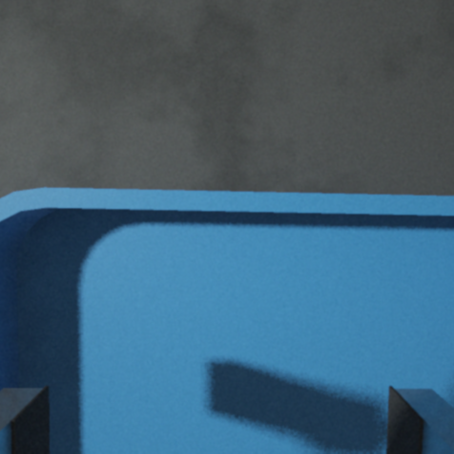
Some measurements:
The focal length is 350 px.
- Distance the end effector must still advance to draw even with the point at <154, 132>? Answer in centimeters.
- 5.4 centimetres
- lateral/vertical alignment correction for the point at <154, 132>
Answer in centimeters.
- Left 3.0 centimetres, then up 9.9 centimetres
- Tell me how much farther the gripper must advance to line up with the point at <49, 351>. Answer in centimeters.
- 5.4 centimetres
- so is the point at <49, 351> left of the tool tip or what
Reply YES or NO.
- YES
- Teleop check: in the wrist view, should I jog up or down to line up with the point at <49, 351>, and how far? Answer in centimeters.
- Up 0.1 centimetres
